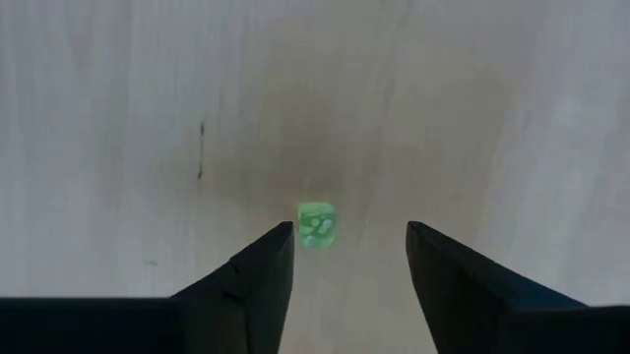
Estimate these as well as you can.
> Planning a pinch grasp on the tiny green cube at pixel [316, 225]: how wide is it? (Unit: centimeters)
1.4 centimeters
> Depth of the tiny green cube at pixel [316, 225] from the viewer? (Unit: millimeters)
126 millimeters
